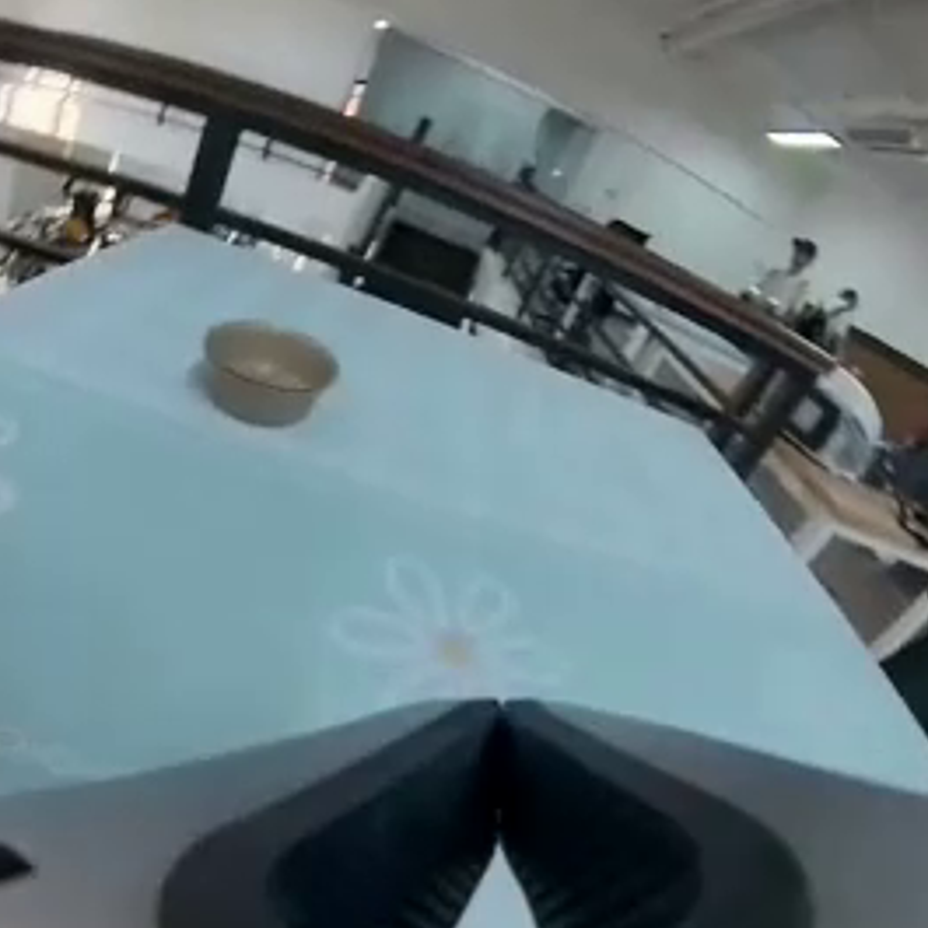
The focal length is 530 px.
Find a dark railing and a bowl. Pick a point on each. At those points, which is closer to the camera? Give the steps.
Dark railing: at (516, 218), depth ≈ 87.8 cm
Bowl: at (257, 390), depth ≈ 39.1 cm
Compare the depths: 39.1 < 87.8
Answer: bowl
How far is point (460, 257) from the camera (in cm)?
651.8
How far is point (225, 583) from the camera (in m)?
0.281
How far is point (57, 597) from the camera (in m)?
0.220
